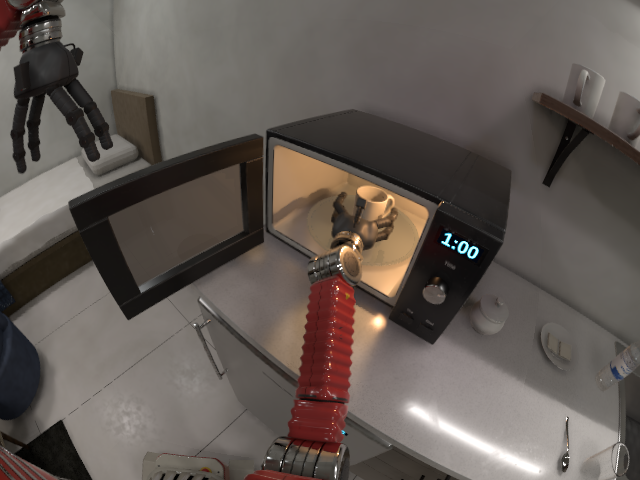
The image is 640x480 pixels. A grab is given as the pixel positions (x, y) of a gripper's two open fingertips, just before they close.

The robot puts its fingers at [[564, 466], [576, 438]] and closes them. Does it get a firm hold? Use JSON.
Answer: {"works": false, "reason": "slips"}

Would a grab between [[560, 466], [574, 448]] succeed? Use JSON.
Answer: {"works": false, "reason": "slips"}

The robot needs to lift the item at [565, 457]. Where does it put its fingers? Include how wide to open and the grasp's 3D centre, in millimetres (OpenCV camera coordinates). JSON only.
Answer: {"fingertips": [[555, 477], [568, 448]], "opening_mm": 79, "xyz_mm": [492, 451, 285]}

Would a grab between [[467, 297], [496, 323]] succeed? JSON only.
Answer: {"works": false, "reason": "slips"}

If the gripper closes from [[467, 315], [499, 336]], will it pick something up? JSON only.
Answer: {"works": false, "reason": "slips"}

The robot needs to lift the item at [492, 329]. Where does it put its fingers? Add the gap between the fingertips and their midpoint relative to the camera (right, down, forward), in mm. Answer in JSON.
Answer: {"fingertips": [[478, 297], [507, 322]], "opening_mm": 90, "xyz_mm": [379, 153, 526]}

